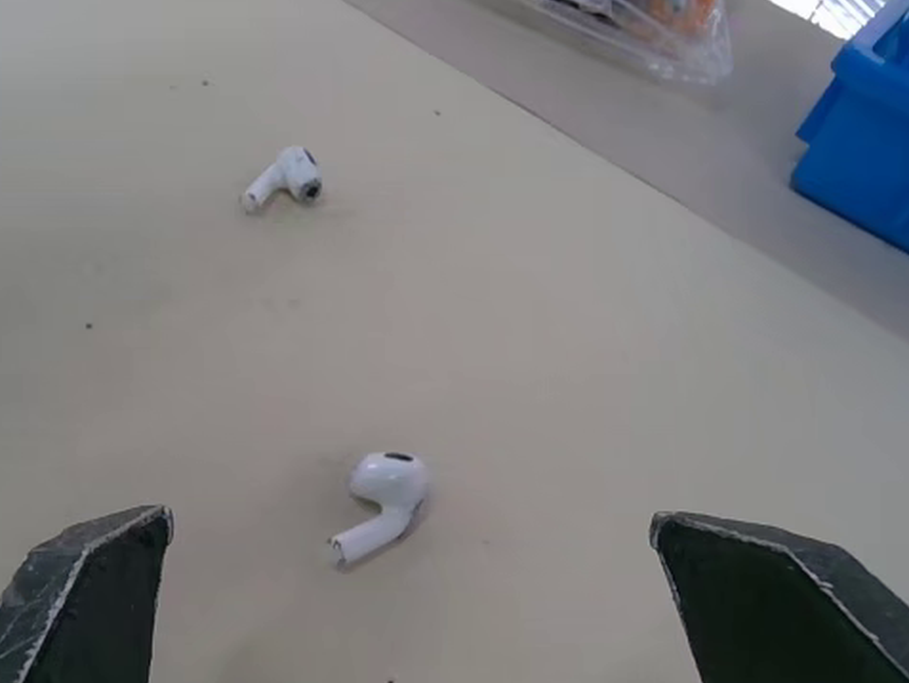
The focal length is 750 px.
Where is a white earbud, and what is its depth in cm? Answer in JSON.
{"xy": [391, 479], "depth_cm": 15.3}
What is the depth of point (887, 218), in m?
0.312
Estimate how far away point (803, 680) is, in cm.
7.2
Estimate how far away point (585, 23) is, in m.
0.359
